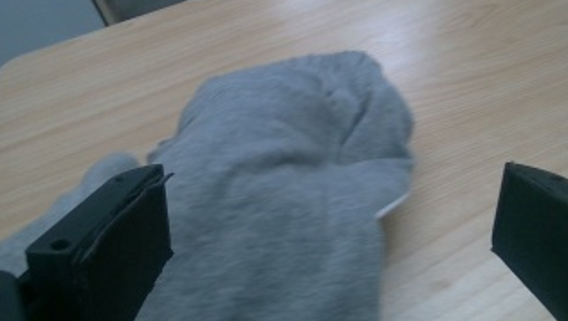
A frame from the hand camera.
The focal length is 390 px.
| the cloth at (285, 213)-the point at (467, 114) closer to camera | The cloth at (285, 213). |
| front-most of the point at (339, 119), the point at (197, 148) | The point at (197, 148). |
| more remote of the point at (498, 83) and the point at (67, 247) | The point at (498, 83). |
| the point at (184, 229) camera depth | 14.0 centimetres. |
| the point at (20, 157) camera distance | 27.7 centimetres. |
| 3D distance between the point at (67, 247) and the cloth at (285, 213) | 9.1 centimetres. |
